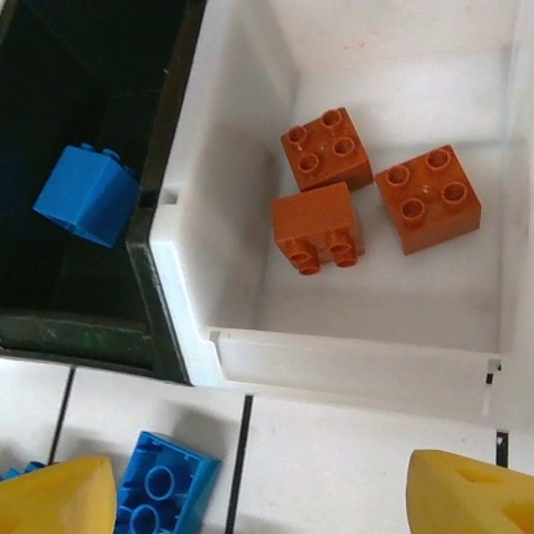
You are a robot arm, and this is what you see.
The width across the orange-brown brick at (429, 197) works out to 3.0 cm.
